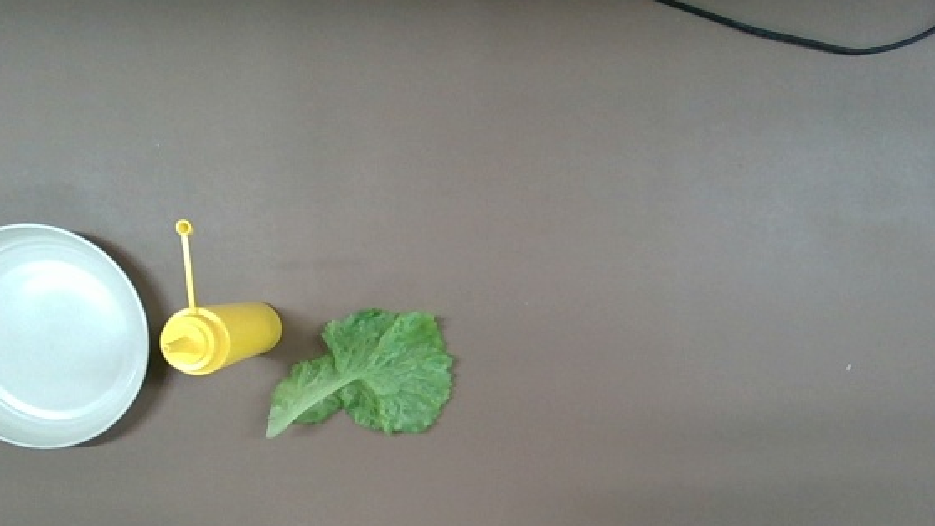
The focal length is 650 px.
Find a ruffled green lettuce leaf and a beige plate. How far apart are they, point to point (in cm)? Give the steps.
Ruffled green lettuce leaf: pixel (372, 372), depth ≈ 56.8 cm
Beige plate: pixel (37, 335), depth ≈ 58.2 cm
Offset in the image plane ≈ 30.8 cm
Depth offset = 58.2 - 56.8 = 1.4 cm
Total distance = √(offset in the image plane² + depth offset²) = √(30.8² + 1.4²) = 30.8 cm
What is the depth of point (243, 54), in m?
0.558
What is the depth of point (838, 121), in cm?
55.8
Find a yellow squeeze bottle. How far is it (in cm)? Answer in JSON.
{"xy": [222, 335], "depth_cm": 44.6}
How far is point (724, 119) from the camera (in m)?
0.559
